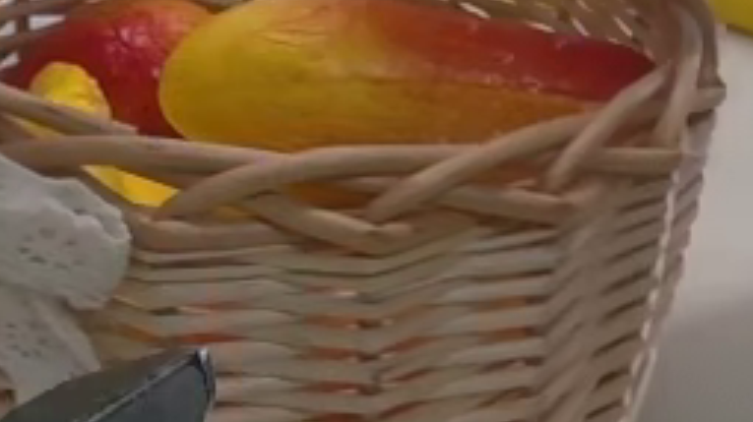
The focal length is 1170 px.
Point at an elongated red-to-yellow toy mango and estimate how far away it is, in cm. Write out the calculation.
Location: (290, 72)
Edge pixels: (162, 80), (646, 57)
Size in the image = √((646 − 162)² + (80 − 57)²) = 485 px
Physical size ≈ 11.1 cm
Depth = focal length × physical size / size in the image = 1170 × 11.1 / 485 = 26.8 cm
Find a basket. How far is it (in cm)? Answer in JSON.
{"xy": [429, 323], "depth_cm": 19.9}
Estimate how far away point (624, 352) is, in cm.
24.1
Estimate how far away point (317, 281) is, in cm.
18.8
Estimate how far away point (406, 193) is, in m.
0.183
